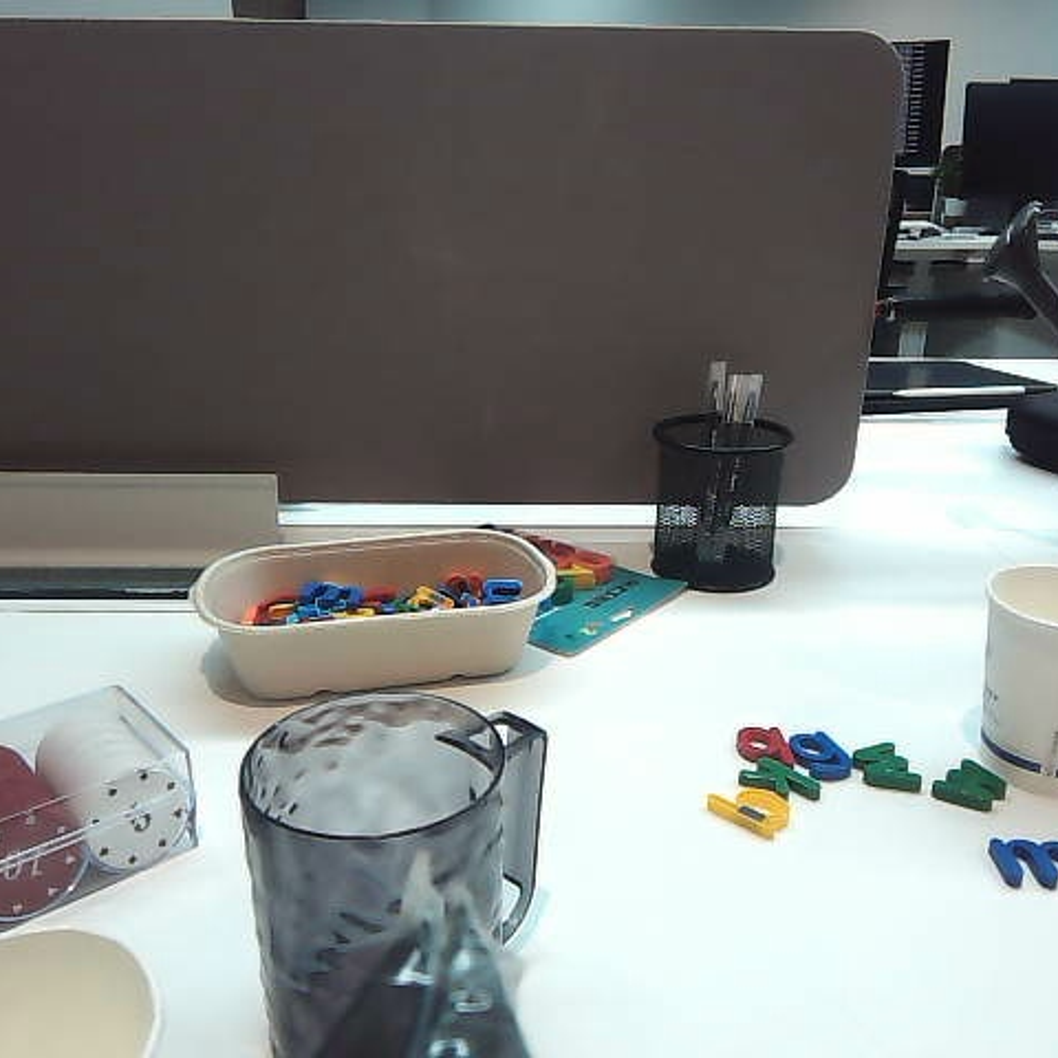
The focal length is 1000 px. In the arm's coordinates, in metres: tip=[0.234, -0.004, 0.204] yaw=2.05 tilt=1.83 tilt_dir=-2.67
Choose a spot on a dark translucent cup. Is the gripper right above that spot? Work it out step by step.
Dark translucent cup: at (397, 849)
Where the gripper would land: below the picture
Error right in the picture ≈ -0.029 m
Error up in the picture ≈ 0.141 m
Picture right, in the arm's axes = (cos(yaw), sin(yaw)) = (cos(2.05), sin(2.05)) = (-0.461, 0.887)
Picture up, in the arm's axes = (-sin(yaw), cos(yaw)) = (-0.887, -0.461)
Move = error right · picture right + error up · picture up = -0.029 · (-0.461, 0.887) + 0.141 · (-0.887, -0.461) = (-0.112, -0.091) m
New position = tip + move = (0.234, -0.004) + (-0.112, -0.091) = (0.122, -0.095) m
Distance to move = √((-0.112)² + (-0.091)²) = 0.144 m
Lined up (within 0.02 m)? 0.144 ≥ 0.02, so no
